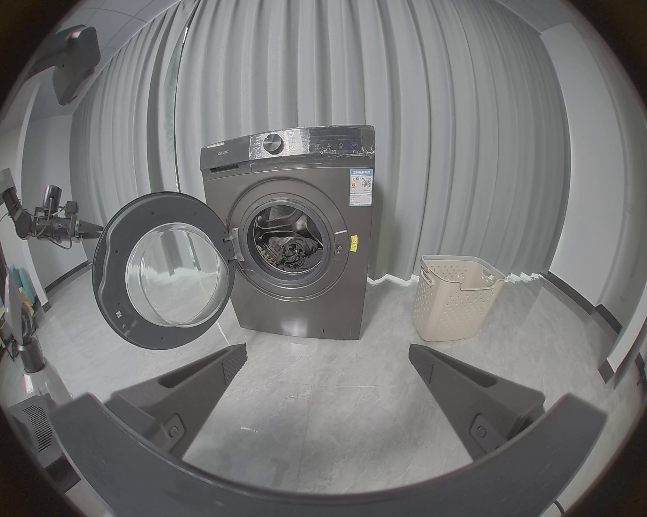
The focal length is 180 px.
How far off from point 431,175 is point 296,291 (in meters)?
1.046

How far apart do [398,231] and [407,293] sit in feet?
1.378

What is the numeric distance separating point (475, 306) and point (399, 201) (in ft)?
2.450

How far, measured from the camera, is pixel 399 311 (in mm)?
933

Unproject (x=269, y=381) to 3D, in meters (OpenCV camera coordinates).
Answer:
(-0.212, 0.475, 0.572)

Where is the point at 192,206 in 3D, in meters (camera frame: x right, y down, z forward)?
(-0.397, -0.157, 0.442)

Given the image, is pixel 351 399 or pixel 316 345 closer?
pixel 351 399

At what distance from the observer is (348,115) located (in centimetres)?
79.9

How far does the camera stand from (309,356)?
688 mm

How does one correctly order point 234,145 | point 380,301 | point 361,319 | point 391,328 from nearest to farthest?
point 234,145
point 361,319
point 391,328
point 380,301

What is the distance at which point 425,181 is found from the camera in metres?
0.925

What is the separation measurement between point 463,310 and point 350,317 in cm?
49.6

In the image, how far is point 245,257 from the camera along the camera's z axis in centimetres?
63.6

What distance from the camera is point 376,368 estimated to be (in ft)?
2.040

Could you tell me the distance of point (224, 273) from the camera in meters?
0.554

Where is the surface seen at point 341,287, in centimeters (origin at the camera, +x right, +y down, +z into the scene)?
(6.3, 10.6, 63.4)

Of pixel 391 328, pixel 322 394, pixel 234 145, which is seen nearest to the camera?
pixel 234 145

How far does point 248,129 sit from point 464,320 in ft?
5.149

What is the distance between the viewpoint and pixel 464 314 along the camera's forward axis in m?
0.617

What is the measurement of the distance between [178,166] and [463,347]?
2070mm

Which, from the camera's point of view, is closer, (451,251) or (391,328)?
(391,328)

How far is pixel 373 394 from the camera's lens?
1.709 feet

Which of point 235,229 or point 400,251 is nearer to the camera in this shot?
point 235,229
